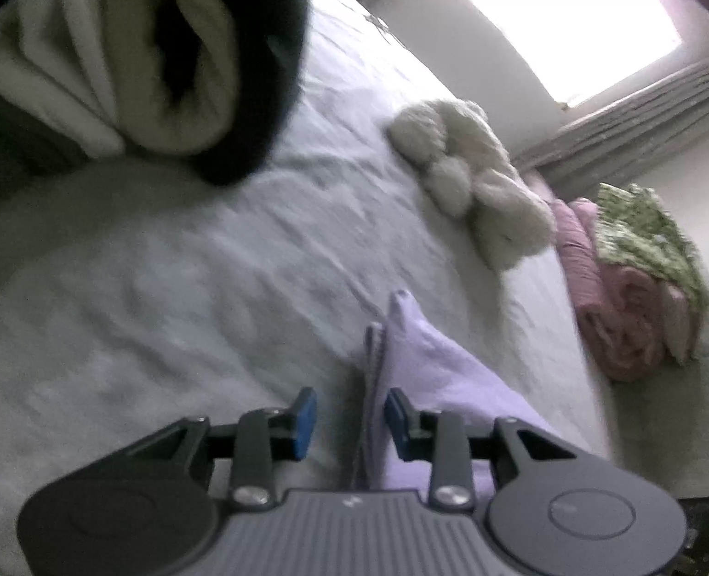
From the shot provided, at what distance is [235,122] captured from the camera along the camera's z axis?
0.157 metres

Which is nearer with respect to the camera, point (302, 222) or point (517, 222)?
point (302, 222)

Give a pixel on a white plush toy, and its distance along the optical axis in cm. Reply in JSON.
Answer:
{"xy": [475, 184], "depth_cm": 40.3}

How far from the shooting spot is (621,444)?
80.4cm

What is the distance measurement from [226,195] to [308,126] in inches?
5.26

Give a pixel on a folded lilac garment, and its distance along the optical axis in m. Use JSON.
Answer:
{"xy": [448, 373], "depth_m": 0.186}

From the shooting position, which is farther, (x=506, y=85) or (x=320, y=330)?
(x=506, y=85)

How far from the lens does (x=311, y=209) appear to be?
0.229 metres

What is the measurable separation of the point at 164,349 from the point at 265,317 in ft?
0.180

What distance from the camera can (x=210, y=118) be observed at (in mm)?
149

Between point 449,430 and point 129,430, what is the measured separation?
11.0cm

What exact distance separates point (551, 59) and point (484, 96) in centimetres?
62.8

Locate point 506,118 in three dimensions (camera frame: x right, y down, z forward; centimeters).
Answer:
(99.8, -113.4, 192.2)

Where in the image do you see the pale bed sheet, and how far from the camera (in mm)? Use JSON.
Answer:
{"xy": [195, 290], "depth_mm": 143}

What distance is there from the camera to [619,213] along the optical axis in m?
0.939

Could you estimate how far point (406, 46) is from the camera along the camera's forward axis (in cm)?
181.1

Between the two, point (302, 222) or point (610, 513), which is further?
point (302, 222)

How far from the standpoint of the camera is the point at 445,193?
1.288 feet

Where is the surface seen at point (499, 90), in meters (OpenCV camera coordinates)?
(0.932, -1.300, 1.827)

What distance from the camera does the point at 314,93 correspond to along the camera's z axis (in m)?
0.321
